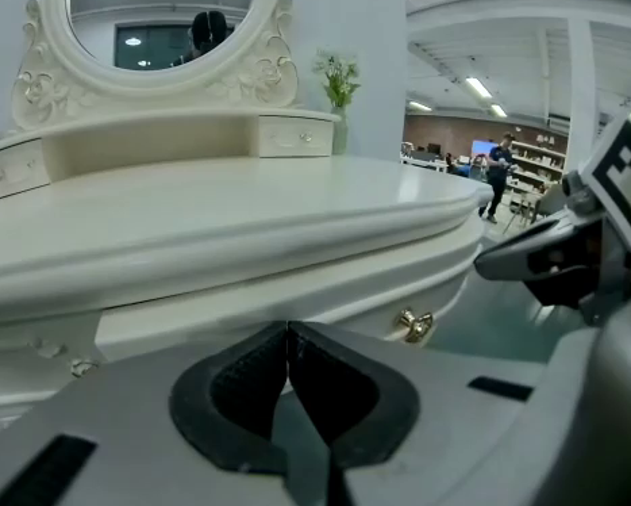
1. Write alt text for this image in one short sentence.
A robot gripper in front of an ornate white dressing table with a mirror, with a person standing in the background of a large room.
2. What's the camera's distance to the surface at x=257, y=33? Tell me briefly.
Somewhere near 272 mm.
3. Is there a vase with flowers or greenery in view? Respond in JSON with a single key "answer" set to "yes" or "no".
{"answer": "yes"}
4. Could you estimate how far the surface at x=176, y=45 is from the camera? Answer in a sentence.
I'd say 223 mm.
5. i need the depth for the drawer at x=200, y=315
Tell me briefly.
Around 90 mm.
6. Please tell me whether the surface at x=203, y=85 or the gold knob at x=414, y=325 is farther from the camera. Answer in a sentence.
The surface at x=203, y=85 sits farther back.
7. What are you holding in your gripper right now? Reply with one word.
Nothing
